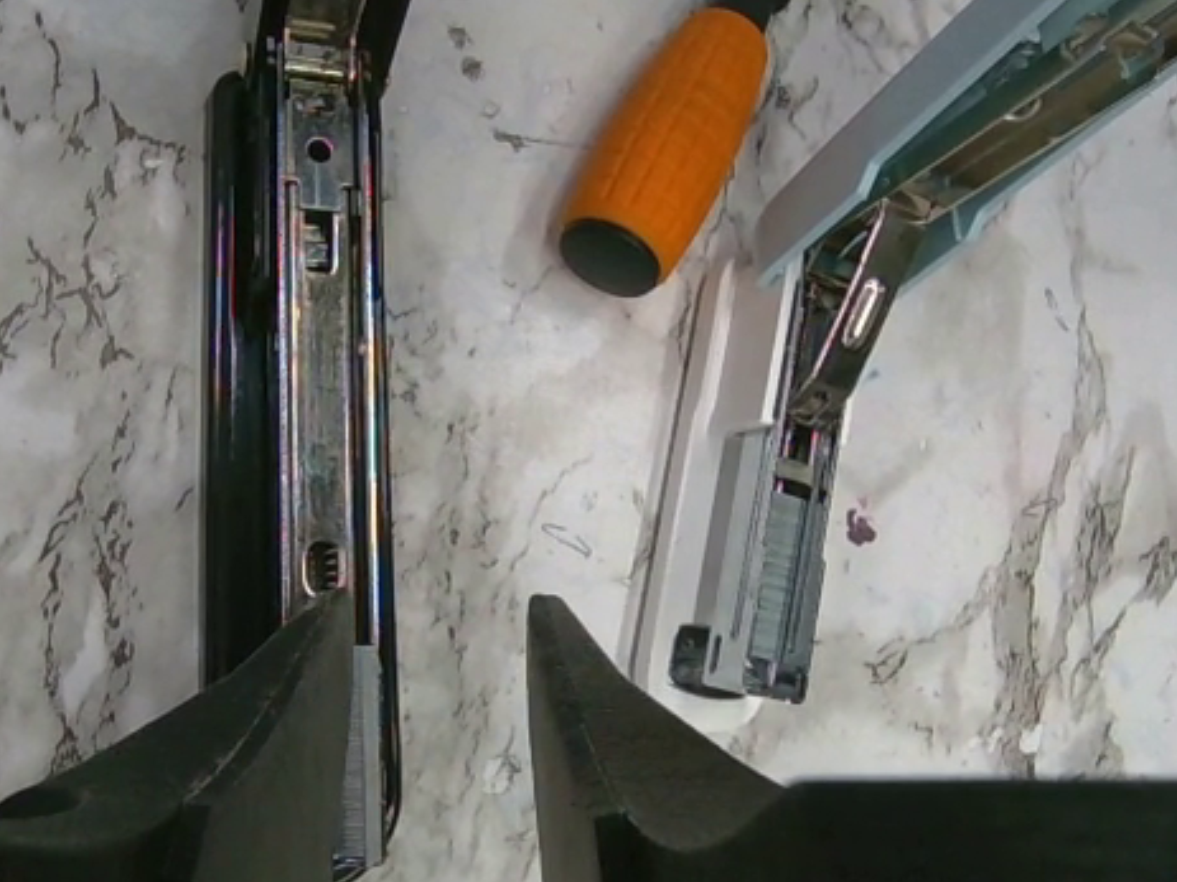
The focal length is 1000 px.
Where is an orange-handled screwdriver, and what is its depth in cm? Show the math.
Location: (659, 163)
Edges: (659, 52), (755, 105)
Apparent span = sqrt((755 - 659)**2 + (105 - 52)**2) = 110 px
Physical span ~ 2.3 cm
Depth = focal length * physical span / apparent span = 1000 * 2.3 / 110 = 20.9 cm
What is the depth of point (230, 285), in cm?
17.3
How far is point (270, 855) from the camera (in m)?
0.085
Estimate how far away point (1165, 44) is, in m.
0.149
